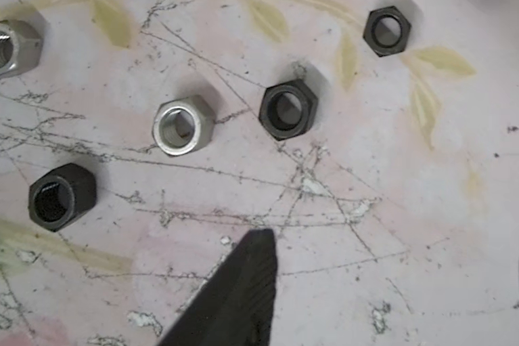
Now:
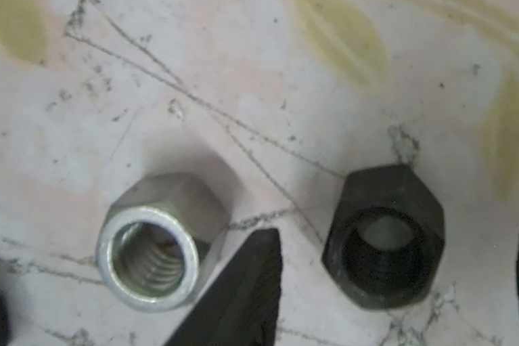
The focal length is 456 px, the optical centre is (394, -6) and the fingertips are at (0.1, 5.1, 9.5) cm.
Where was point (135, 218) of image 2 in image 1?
[172, 107]
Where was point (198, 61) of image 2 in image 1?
[203, 39]
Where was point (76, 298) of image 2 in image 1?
[134, 173]
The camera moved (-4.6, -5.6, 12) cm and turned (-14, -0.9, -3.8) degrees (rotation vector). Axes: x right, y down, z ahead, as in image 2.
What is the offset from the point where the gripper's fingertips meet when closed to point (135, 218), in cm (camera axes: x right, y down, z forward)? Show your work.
Same point in image 1: (172, 107)
Lens distortion: small
With the camera's turn undone = (172, 107) rotated by (14, 0.9, 3.8) degrees = (183, -21)
Parallax in y = -21 - 218 = -239 px
Pixels from centre = -21 - (-6) = -15 px
Depth = (focal length * move down - pixels from centre * move ahead) / parallax = (456 * (-5.6) - (-15) * 12) / (-239) = (-2553.6 - (-180)) / (-239) = -2373.6 / (-239) = 9.9 cm
Right of the camera: about -5.7 cm
Down from the camera: about 4.5 cm
From the fingertips = (right, down, depth) - fingertips = (-5.7, 4.5, 9.9) - (0.1, 5.1, 9.5) = (-5.8, -0.6, 0.4) cm
Would closing now pinch that exact spot? no
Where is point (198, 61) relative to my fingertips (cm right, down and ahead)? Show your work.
Same point in image 1: (203, 39)
Lens distortion: small
With the camera's turn undone = (203, 39) rotated by (14, 0.9, 3.8) degrees = (211, -86)
Parallax in y = -86 - 61 = -147 px
Pixels from centre = -86 - (-6) = -80 px
Depth = (focal length * move down - pixels from centre * move ahead) / parallax = (456 * (-5.6) - (-80) * 12) / (-147) = (-2553.6 - (-960)) / (-147) = -1593.6 / (-147) = 10.8 cm
Right of the camera = (x - centre x) * depth / focal length = (198 - 394) * 10.8 / 456 = -4.6 cm
Down from the camera = (y - centre y) * depth / focal length = (61 - (-6)) * 10.8 / 456 = 1.6 cm
From the fingertips = (right, down, depth) - fingertips = (-4.6, 1.6, 10.8) - (0.1, 5.1, 9.5) = (-4.7, -3.5, 1.3) cm
Would closing now pinch that exact spot? no
